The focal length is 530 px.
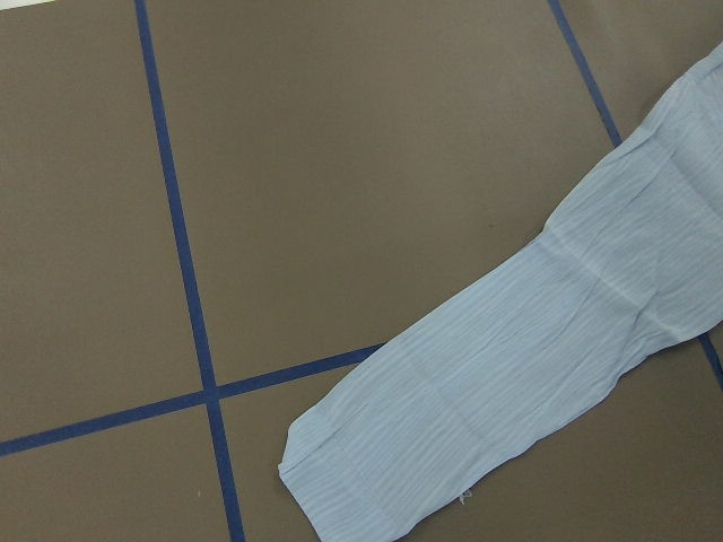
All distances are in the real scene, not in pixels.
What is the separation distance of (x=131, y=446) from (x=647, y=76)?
0.566 meters

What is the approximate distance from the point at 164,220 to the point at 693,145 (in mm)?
485

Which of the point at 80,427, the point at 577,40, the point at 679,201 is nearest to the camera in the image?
the point at 80,427

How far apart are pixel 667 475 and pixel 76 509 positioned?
17.36 inches

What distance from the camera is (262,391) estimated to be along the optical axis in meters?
0.405

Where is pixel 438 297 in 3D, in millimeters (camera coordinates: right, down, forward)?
(64, 19, 436)

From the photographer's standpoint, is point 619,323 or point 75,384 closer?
point 75,384

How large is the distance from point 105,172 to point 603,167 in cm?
43.9

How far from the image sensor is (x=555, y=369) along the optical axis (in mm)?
421

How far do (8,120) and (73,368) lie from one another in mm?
232

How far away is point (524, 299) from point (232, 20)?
0.375 metres

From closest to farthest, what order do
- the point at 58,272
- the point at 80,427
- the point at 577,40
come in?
1. the point at 80,427
2. the point at 58,272
3. the point at 577,40

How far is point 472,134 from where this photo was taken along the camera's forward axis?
1.578ft

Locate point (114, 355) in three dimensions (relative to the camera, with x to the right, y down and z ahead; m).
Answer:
(-0.191, 0.063, 0.406)

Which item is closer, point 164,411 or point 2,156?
point 164,411

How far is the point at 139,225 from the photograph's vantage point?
43.7 centimetres

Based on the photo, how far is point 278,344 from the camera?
416 mm

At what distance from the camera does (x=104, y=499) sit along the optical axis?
0.376m

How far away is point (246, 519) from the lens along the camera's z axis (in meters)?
0.379

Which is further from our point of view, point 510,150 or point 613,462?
point 510,150

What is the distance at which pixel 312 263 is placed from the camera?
0.436 m

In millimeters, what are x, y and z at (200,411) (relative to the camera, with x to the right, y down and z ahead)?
(-122, 104, 398)

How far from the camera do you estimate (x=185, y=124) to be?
0.466 meters
